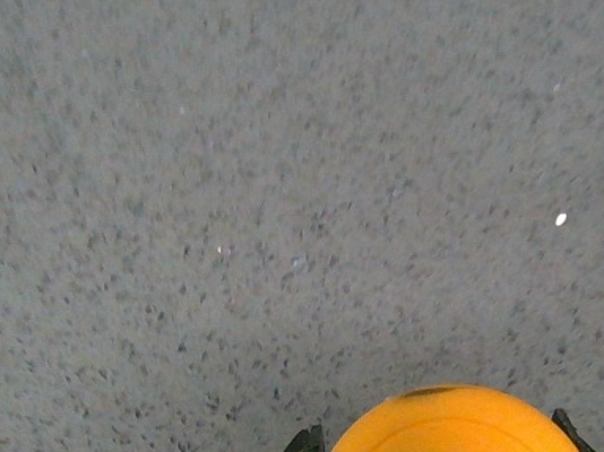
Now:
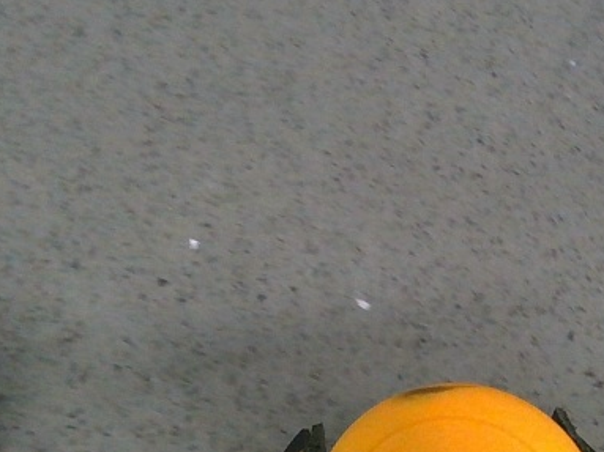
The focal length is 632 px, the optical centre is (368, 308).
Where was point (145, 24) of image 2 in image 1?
out of view
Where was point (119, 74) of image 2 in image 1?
out of view
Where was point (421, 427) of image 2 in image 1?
moved
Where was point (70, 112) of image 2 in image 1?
out of view
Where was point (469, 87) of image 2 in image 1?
out of view
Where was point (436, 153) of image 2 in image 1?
out of view
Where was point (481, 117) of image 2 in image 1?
out of view
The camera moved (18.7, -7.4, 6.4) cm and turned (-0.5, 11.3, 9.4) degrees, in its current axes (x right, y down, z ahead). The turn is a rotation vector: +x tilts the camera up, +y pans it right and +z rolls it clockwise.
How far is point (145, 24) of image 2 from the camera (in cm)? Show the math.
Match in image 1: out of view, so can't triangulate
Estimated depth ≈ 24.5 cm
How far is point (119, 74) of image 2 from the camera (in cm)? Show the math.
Match in image 1: out of view, so can't triangulate
Estimated depth ≈ 23.1 cm
